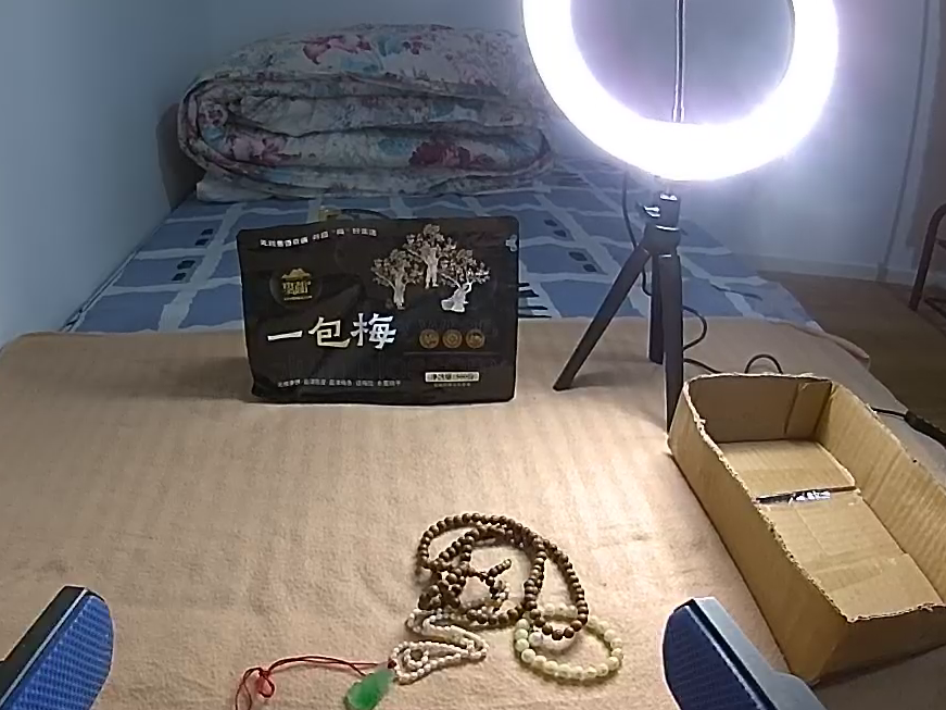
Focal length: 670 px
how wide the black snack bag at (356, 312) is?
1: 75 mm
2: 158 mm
2

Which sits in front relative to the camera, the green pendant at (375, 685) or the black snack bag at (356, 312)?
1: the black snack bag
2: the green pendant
2

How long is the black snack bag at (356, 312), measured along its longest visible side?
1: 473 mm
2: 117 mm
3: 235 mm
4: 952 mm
3

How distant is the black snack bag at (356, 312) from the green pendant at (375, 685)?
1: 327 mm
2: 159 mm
1

